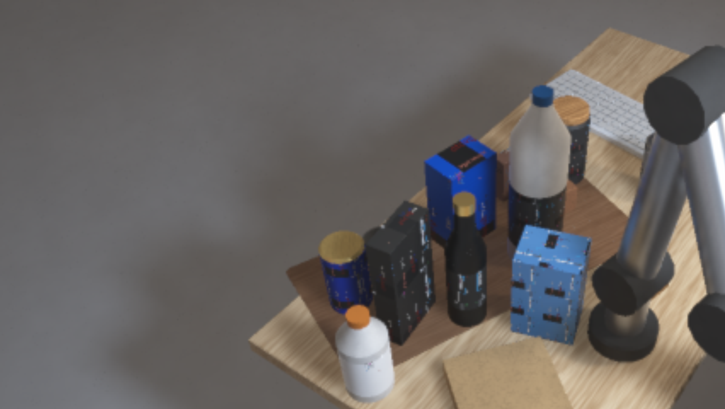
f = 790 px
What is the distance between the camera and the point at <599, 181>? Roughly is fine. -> 138 cm
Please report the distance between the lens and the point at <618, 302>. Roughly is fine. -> 102 cm
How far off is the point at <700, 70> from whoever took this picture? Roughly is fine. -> 77 cm
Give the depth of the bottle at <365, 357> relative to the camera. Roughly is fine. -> 103 cm
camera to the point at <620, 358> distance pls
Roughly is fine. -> 108 cm
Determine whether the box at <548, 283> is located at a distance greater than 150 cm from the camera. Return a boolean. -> False
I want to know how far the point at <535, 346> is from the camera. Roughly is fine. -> 110 cm
